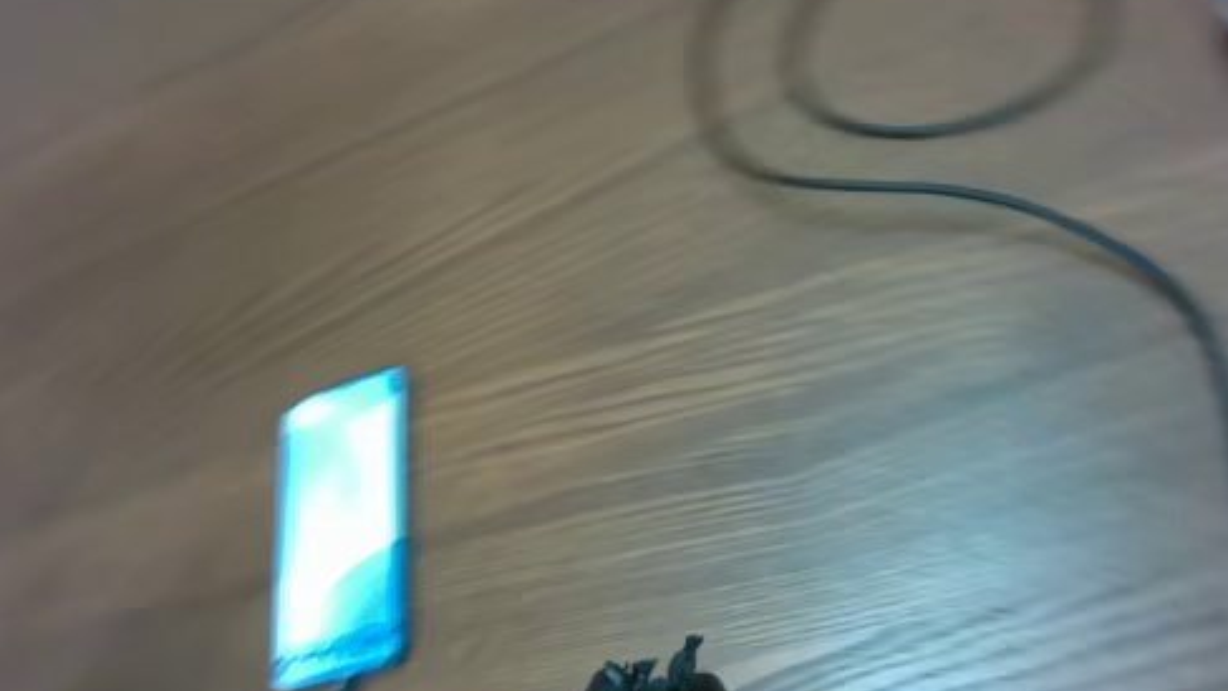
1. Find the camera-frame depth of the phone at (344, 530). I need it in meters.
I'd estimate 0.417m.
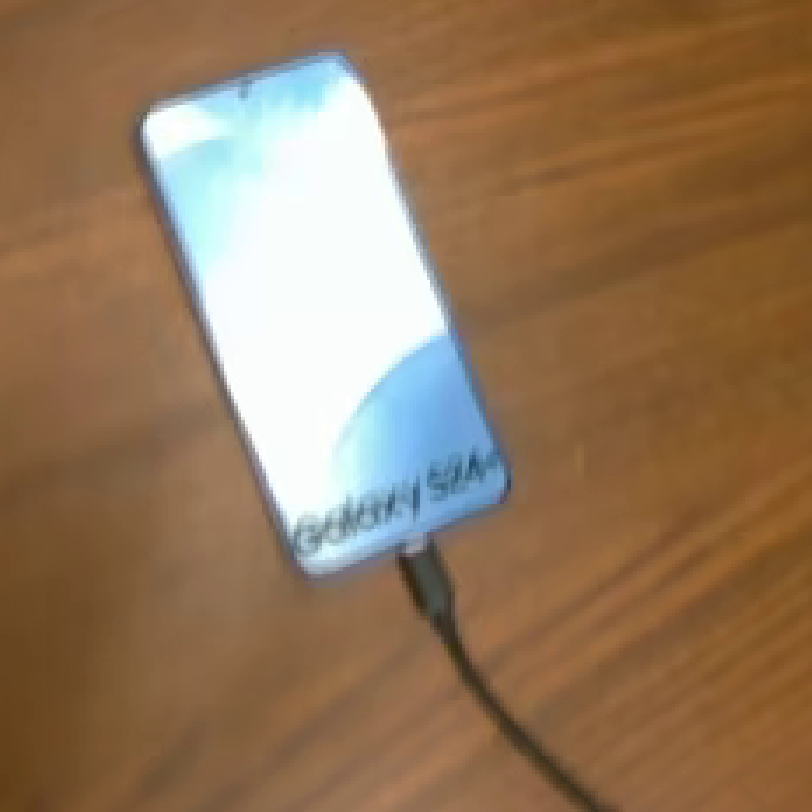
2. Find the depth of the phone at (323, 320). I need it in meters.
I'd estimate 0.363m.
